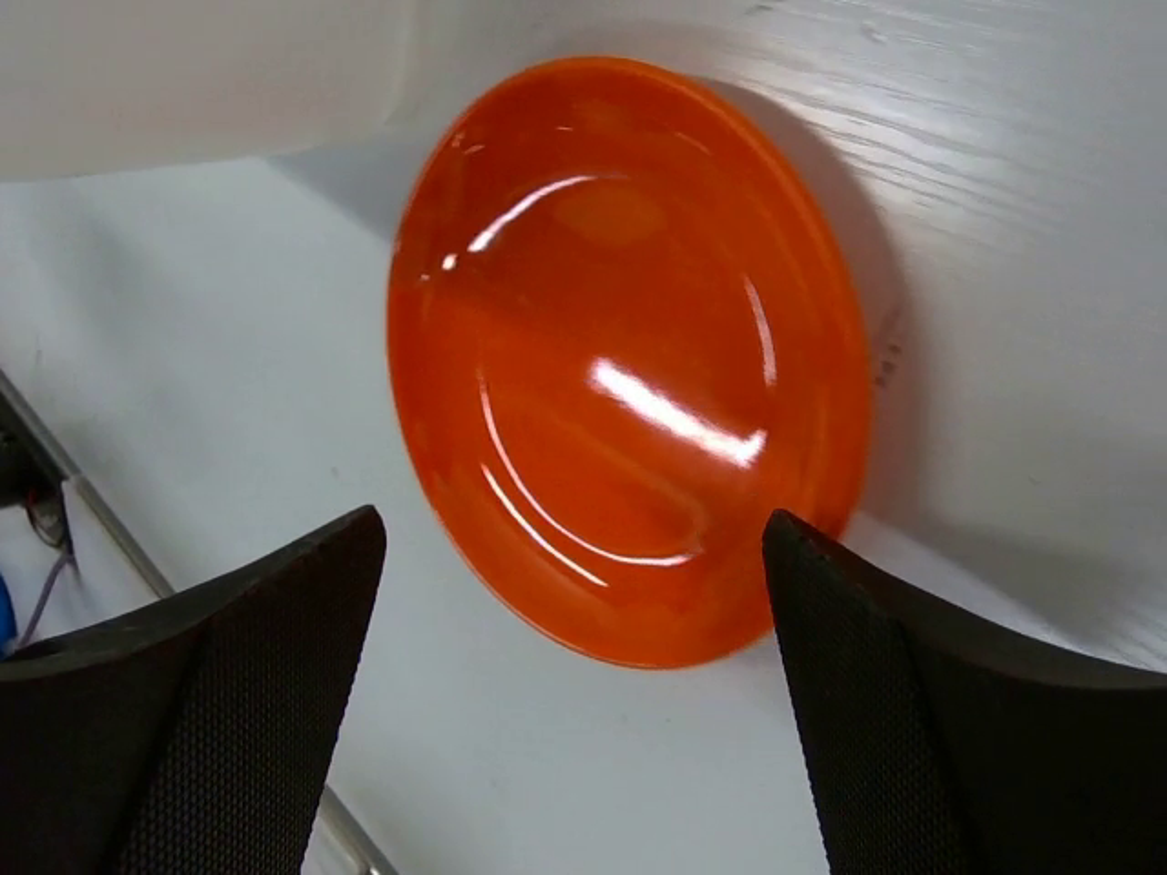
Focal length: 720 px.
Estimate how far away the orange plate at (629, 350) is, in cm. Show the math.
True size ~ 14.5 cm
Edges: (530, 69), (724, 652)
Apparent size = sqrt((724 - 530)**2 + (652 - 69)**2) = 614 px
Depth = focal length * true size / apparent size = 720 * 14.5 / 614 = 17.0 cm
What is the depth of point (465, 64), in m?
0.201
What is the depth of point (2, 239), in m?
0.547
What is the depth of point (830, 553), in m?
0.116
